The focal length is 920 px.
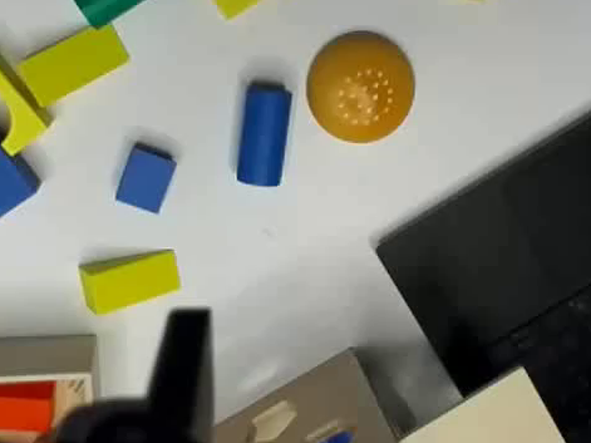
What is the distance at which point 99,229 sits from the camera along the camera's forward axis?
611 millimetres

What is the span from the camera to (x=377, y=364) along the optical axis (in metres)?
0.664

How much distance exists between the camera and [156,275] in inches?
24.26

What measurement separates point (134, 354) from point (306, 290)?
0.128 metres

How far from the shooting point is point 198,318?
0.484 ft

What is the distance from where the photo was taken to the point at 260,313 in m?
0.641

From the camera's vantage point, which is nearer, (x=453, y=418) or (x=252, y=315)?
(x=453, y=418)

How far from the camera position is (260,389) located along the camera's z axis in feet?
2.156

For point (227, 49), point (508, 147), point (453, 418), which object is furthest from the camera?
point (508, 147)

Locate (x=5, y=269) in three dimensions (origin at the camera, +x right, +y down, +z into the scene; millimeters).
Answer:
(-193, 32, 610)

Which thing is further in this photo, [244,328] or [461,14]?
[244,328]

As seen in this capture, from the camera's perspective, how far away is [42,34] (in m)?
0.574

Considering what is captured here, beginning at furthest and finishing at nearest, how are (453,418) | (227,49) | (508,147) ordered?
(508,147) → (227,49) → (453,418)

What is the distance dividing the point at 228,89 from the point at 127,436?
19.59 inches

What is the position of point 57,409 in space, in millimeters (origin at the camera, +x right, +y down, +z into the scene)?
(-156, 123, 596)

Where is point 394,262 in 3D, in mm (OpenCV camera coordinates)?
(68, 29, 633)

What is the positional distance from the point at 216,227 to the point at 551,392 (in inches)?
10.71

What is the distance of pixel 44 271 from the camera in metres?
0.614

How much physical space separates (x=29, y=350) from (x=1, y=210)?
0.334ft

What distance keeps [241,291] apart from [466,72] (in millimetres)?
212

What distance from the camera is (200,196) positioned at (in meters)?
0.614

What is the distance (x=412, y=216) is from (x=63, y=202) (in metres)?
0.235
